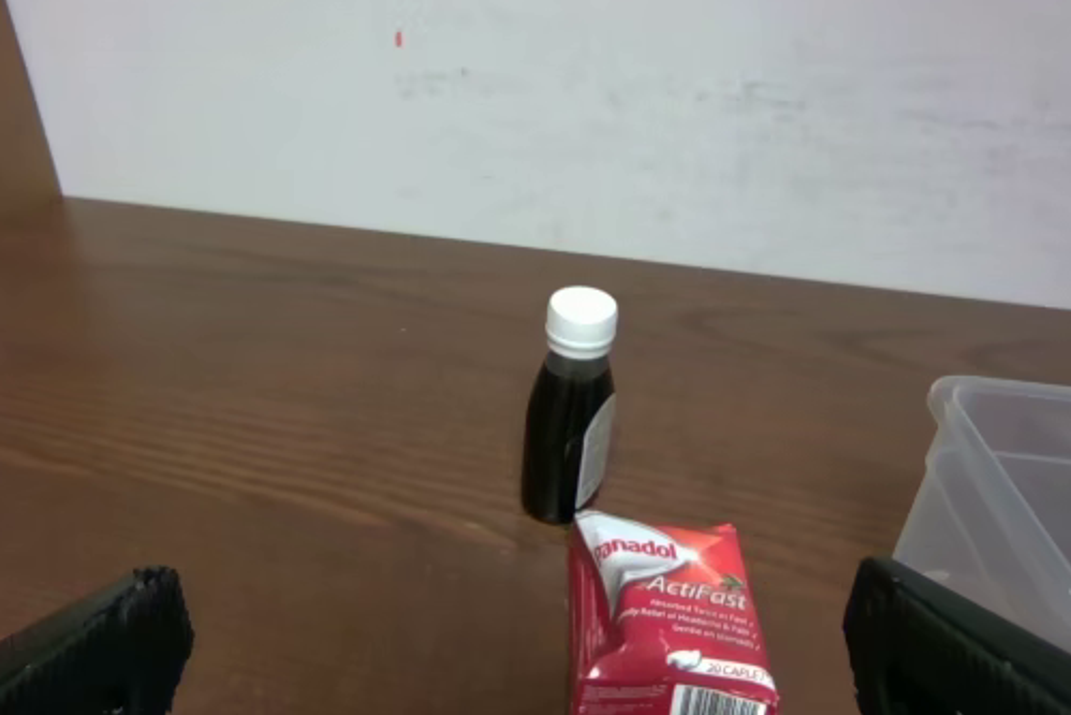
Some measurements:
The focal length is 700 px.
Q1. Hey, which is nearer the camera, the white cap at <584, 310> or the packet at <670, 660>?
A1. the packet

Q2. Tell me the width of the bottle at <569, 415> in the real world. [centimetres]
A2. 4 cm

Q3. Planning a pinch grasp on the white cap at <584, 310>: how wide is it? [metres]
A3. 0.03 m

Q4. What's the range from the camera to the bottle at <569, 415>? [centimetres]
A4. 31 cm

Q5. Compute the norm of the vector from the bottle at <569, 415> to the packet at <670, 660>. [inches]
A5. 4 in

